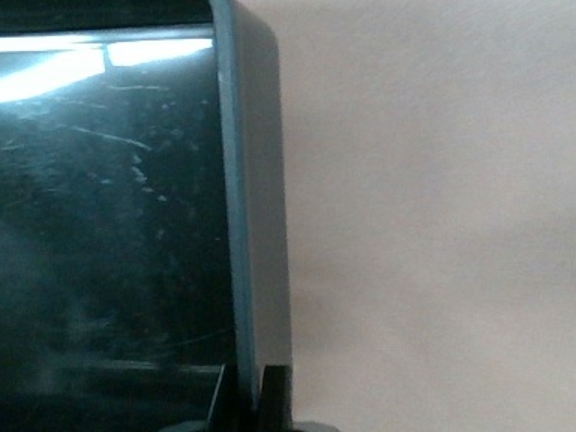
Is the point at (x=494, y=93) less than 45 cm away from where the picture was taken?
yep
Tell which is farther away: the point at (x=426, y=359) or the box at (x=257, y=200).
point at (x=426, y=359)
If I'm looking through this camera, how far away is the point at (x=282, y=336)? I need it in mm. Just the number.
173
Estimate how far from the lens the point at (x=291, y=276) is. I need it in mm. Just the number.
260
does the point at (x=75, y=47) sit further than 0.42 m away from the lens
nope
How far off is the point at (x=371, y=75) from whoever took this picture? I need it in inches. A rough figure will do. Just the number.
9
